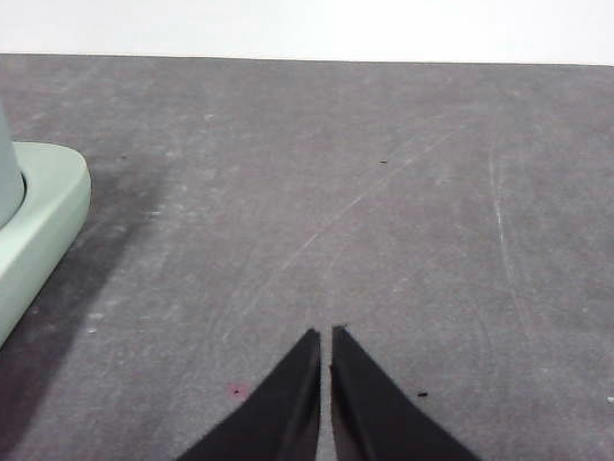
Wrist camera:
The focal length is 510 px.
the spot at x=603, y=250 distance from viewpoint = 35 centimetres
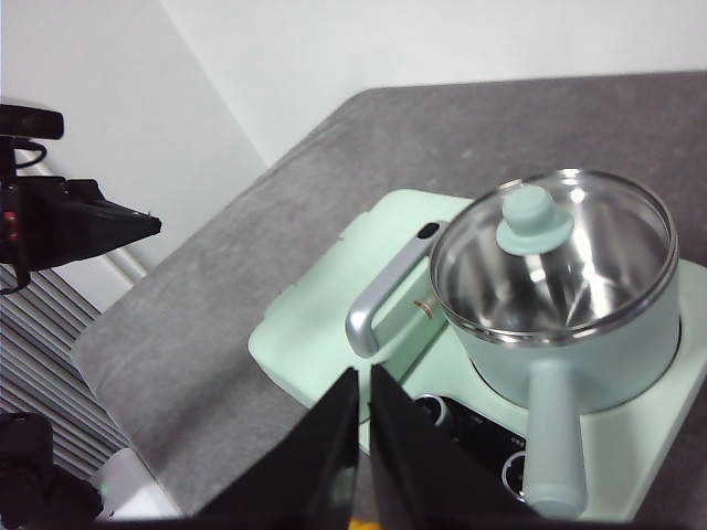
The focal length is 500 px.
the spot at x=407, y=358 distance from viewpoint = 42 centimetres
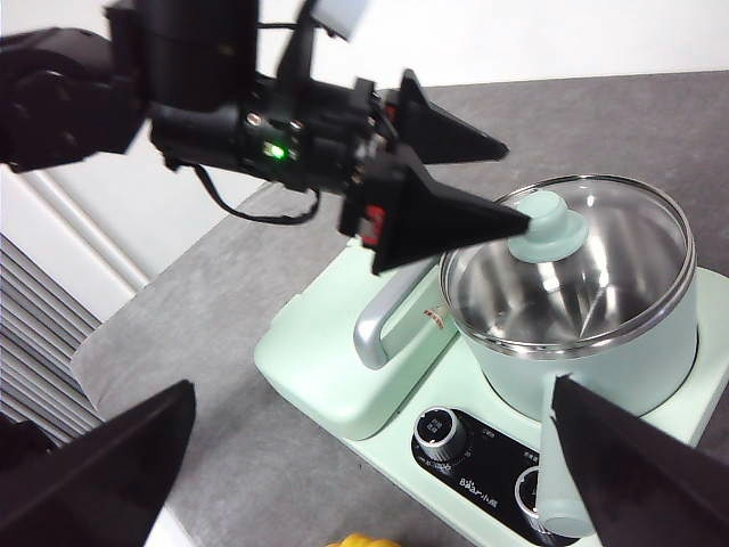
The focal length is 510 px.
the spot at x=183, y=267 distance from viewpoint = 88 centimetres
